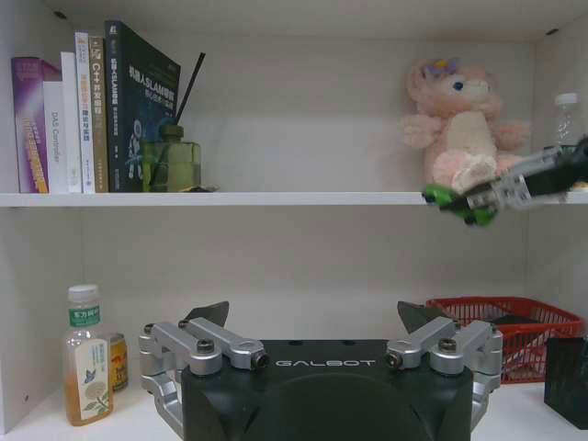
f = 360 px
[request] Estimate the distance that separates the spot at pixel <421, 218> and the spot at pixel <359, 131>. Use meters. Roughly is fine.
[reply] 0.23 m
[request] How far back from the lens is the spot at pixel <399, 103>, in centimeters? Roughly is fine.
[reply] 77 cm
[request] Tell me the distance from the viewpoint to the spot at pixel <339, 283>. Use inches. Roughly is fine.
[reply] 31 in
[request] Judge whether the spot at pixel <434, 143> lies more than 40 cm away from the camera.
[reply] Yep
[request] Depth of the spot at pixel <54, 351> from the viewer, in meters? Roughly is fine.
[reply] 0.64 m
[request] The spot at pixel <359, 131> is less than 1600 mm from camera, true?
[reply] Yep
